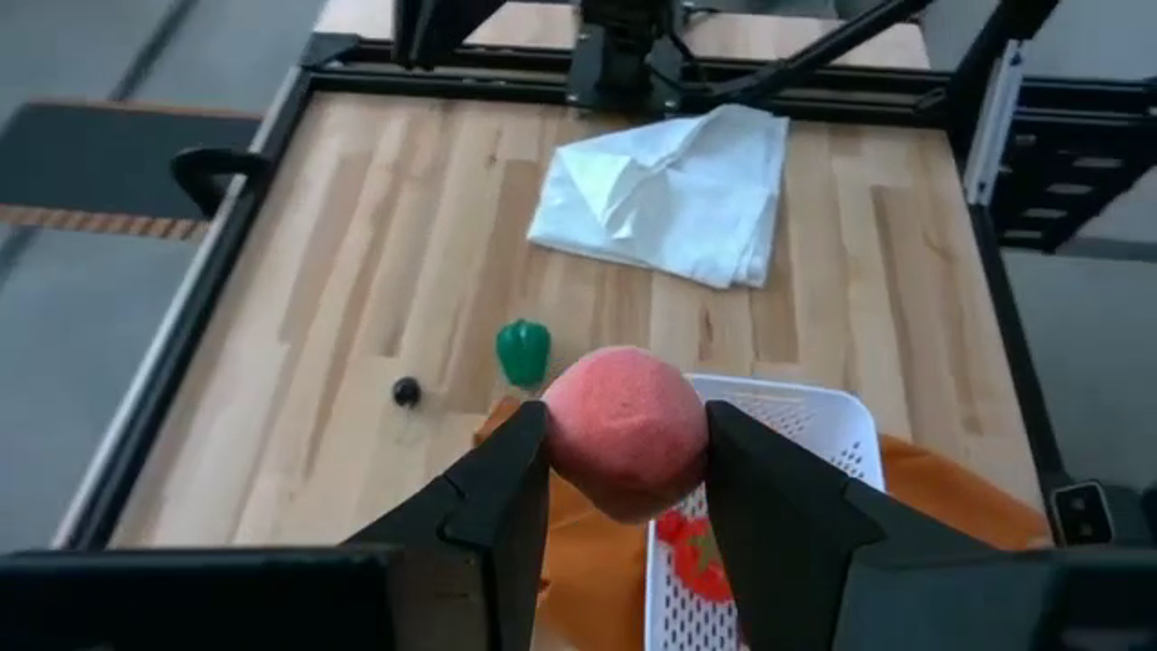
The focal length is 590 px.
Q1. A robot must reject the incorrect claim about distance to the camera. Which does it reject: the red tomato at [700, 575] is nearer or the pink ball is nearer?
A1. The red tomato is nearer

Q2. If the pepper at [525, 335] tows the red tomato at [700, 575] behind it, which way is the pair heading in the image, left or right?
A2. Left

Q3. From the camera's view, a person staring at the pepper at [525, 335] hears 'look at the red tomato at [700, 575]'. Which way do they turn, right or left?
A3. Right

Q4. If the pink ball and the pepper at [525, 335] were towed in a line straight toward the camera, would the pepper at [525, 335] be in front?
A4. No

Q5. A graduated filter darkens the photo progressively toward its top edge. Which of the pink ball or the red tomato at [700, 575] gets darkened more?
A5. The pink ball

